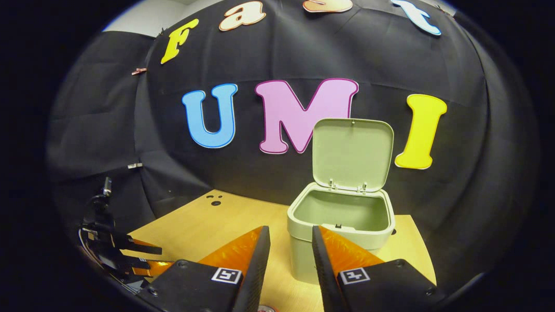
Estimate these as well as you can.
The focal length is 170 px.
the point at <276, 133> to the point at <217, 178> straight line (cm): 49.8
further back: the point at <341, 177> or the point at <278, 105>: point at <278, 105>
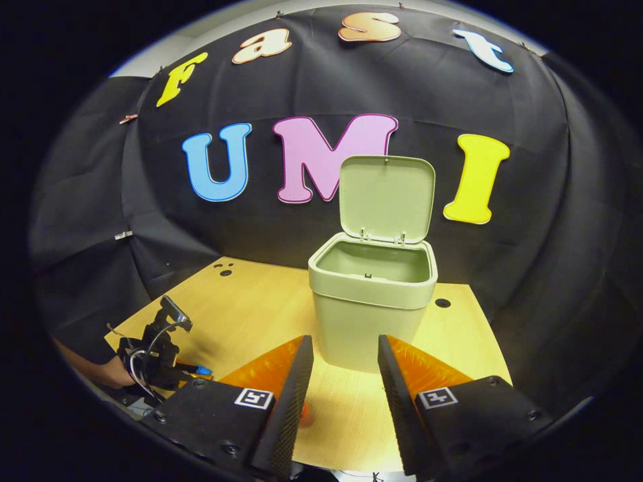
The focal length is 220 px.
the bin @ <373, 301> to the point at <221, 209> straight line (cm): 71.3
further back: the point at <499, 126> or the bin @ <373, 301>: point at <499, 126>
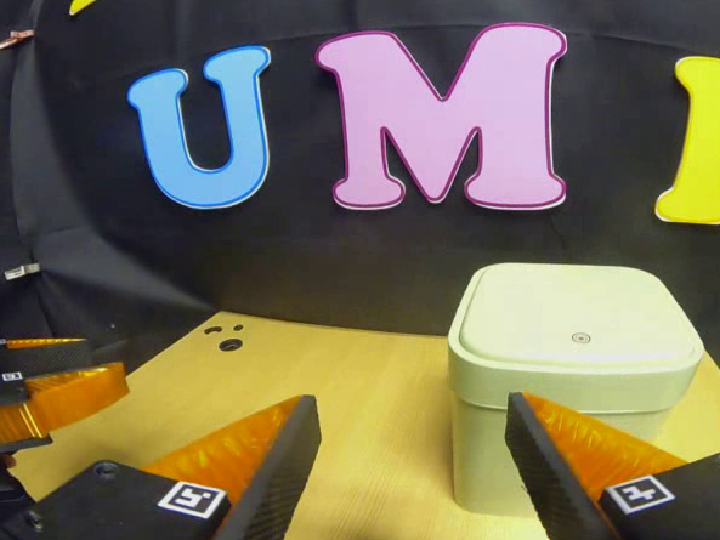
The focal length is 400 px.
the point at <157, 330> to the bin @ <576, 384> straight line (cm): 99.1
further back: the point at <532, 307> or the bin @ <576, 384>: point at <532, 307>
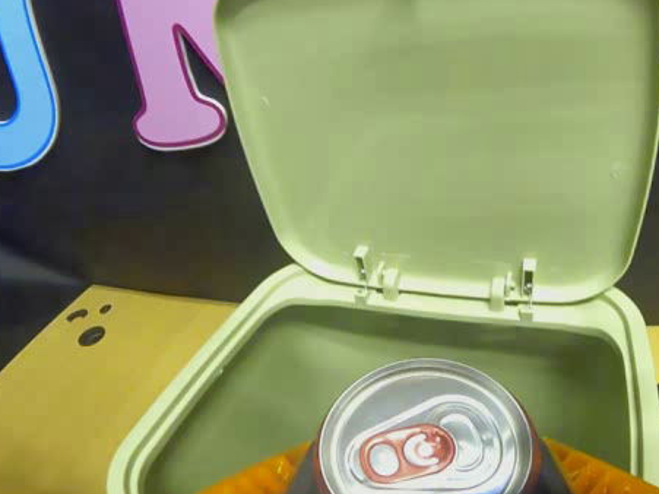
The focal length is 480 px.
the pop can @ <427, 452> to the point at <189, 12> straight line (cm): 40.2
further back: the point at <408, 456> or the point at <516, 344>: point at <516, 344>
